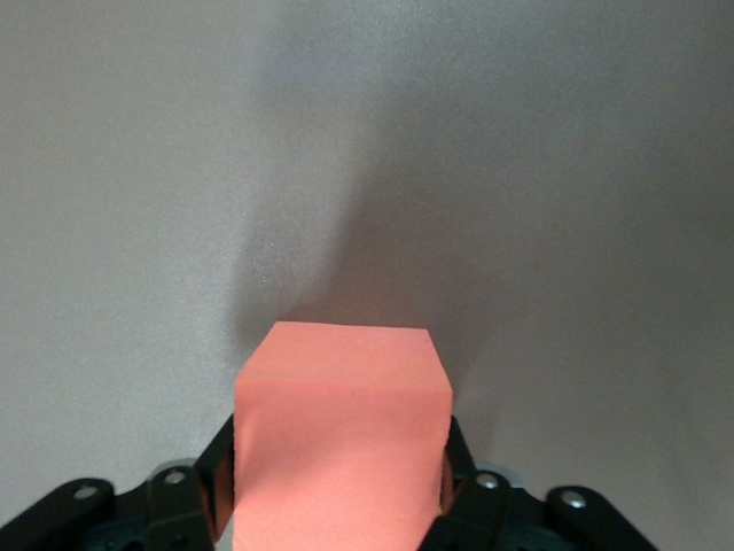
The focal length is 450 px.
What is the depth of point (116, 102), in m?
0.165
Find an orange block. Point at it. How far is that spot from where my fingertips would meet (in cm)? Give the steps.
Where the fingertips would meet: pixel (342, 448), depth ≈ 16.4 cm
Orange block: pixel (342, 406), depth ≈ 12.8 cm
Ahead = object depth - fingertip depth = 12.8 - 16.4 = -3.6 cm
Right of the fingertips ≈ 0.2 cm
Down from the fingertips ≈ -2.6 cm
Straight-line distance = sqrt(ahead^2 + right^2 + down^2) = sqrt((-3.6)^2 + 0.2^2 + (-2.6)^2) = 4.4 cm
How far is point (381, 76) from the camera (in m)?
0.165
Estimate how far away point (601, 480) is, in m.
0.200
